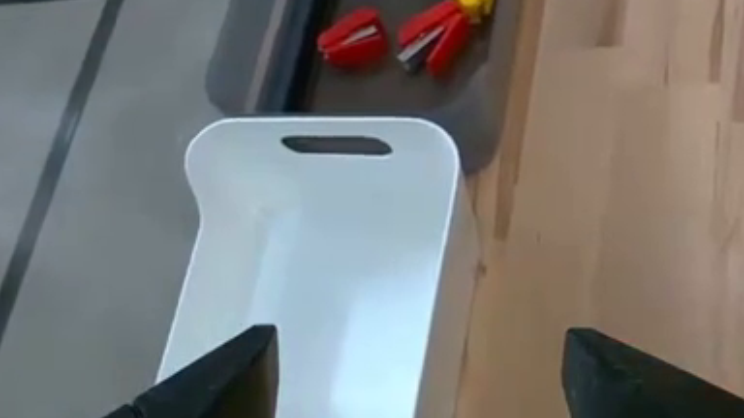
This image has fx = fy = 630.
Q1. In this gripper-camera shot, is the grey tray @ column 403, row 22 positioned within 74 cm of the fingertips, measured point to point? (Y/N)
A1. Y.

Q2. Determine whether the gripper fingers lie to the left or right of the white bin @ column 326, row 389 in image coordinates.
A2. Right.

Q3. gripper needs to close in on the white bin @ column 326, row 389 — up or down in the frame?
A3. Down.

